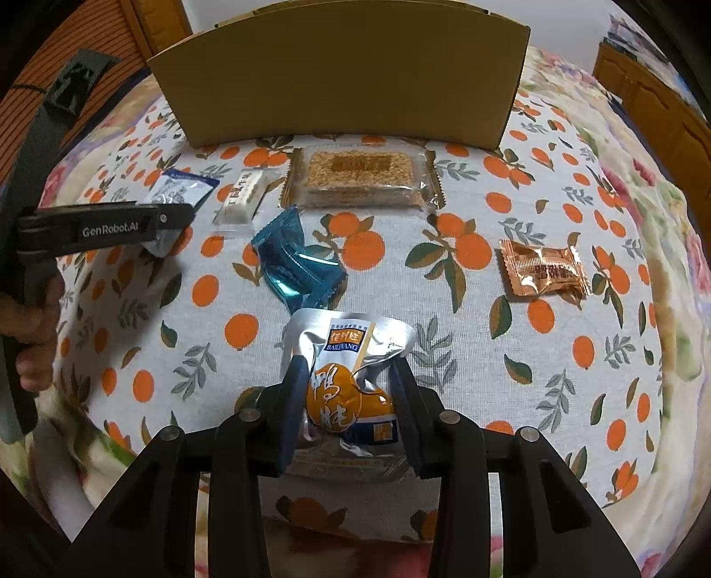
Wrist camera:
> how far between the point at (539, 143) and the point at (344, 166)
(Unit: m) No need to be exact. Leave out the unit.
0.22
> how far between the point at (150, 198) and the point at (177, 208)
(Unit: m) No need to be exact. Leave out the unit.
0.06
> how far between the point at (203, 253) and the point at (220, 166)
(Unit: m) No need to be exact. Leave out the unit.
0.10
> Which one is farther, camera-wise: the point at (220, 166) or the point at (168, 265)?
point at (220, 166)
> whats closer to the camera the point at (539, 143) or the point at (177, 208)
point at (177, 208)
> Let me know the depth of the point at (150, 198). (Unit: m) No need to be exact. Leave out the unit.
0.18
> How far from the camera would you say the point at (344, 166) is in m? No need to be exact. Leave out the unit.
0.16
